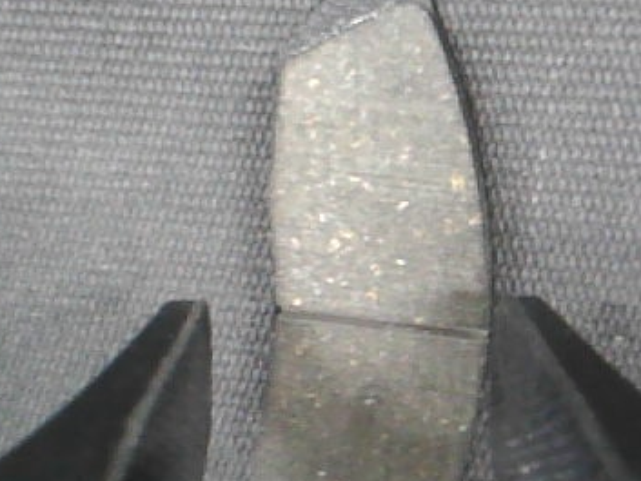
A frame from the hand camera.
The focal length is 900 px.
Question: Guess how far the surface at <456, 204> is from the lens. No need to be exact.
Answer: About 14 cm.

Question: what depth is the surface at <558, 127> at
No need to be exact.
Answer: About 14 cm.

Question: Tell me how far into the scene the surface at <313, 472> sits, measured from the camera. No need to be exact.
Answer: About 15 cm.

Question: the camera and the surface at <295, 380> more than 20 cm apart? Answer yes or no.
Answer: No.

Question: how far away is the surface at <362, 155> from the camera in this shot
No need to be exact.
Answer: About 14 cm.

